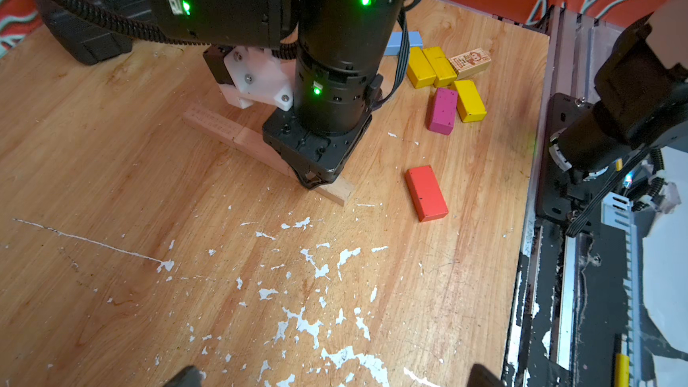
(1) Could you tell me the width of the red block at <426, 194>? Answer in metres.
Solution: 0.033 m
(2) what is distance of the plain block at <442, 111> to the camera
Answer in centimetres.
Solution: 35.4 cm
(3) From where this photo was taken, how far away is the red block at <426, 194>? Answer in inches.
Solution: 12.1 in
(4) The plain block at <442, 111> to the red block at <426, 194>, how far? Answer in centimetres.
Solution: 12.2 cm
